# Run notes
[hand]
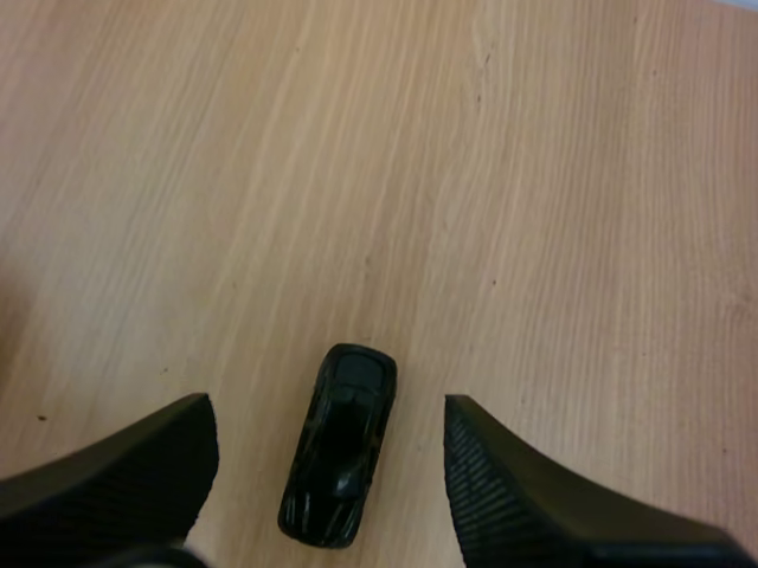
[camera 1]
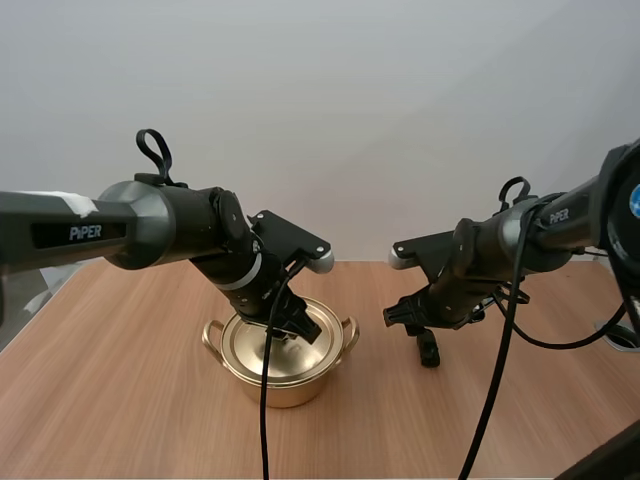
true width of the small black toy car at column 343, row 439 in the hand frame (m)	0.027
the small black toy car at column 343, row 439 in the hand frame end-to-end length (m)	0.065
